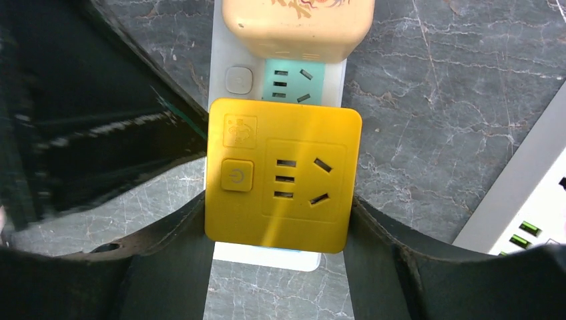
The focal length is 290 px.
<question>Scanning the image like a line of English text, which would you come to first, the yellow cube socket at (281, 157) or the white adapter at (517, 220)?
A: the yellow cube socket
B: the white adapter</question>
<answer>A</answer>
<question>Which of the white adapter at (517, 220) or the yellow cube socket at (281, 157) would a ball rolled straight from the camera at constant speed hit first, if aimed at each in turn?
A: the white adapter
B: the yellow cube socket</question>
<answer>B</answer>
<question>Suppose the white adapter at (517, 220) stays put and the yellow cube socket at (281, 157) gets nudged toward it. Seen from the camera, does the yellow cube socket at (281, 157) slide right or left?
A: left
B: right</question>
<answer>B</answer>
<question>Which of the white adapter at (517, 220) or the yellow cube socket at (281, 157) survives longer if the picture is cropped upward from its bottom?
A: the yellow cube socket
B: the white adapter</question>
<answer>A</answer>
<question>Taking the top-left corner as the origin, which would have the minimum y pixel coordinate, the white adapter at (517, 220) or the yellow cube socket at (281, 157)?
A: the yellow cube socket
B: the white adapter</question>
<answer>A</answer>
